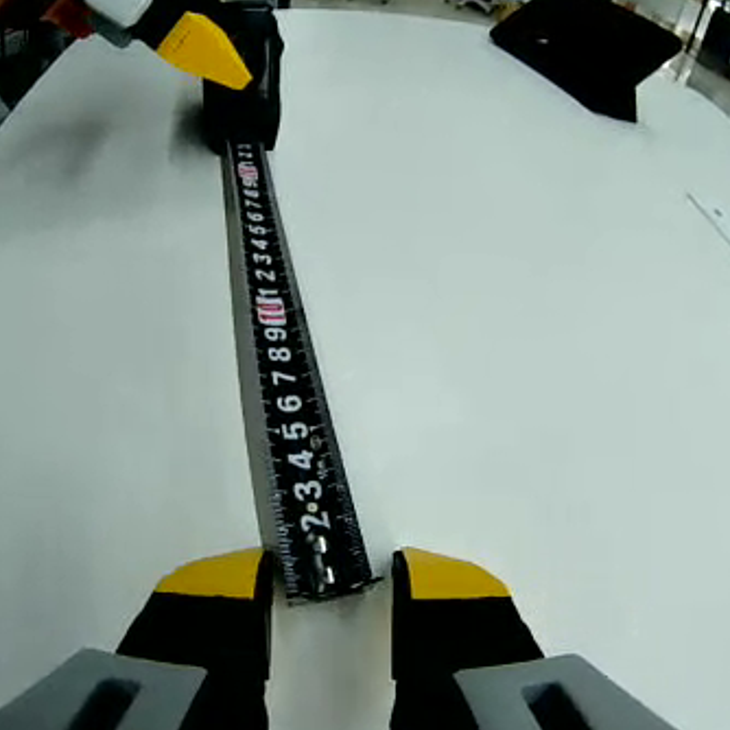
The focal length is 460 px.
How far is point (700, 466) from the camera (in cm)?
15.3
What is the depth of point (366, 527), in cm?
13.3
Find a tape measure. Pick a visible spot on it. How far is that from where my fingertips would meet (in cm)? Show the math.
Where the fingertips would meet: pixel (348, 533), depth ≈ 12.5 cm
Tape measure: pixel (320, 547), depth ≈ 10.8 cm
Ahead = object depth - fingertip depth = 10.8 - 12.5 = -1.7 cm
Right of the fingertips ≈ -0.8 cm
Down from the fingertips ≈ -0.5 cm
Total distance = sqrt(ahead^2 + right^2 + down^2) = sqrt((-1.7)^2 + (-0.8)^2 + (-0.5)^2) = 1.9 cm
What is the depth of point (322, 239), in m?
0.211
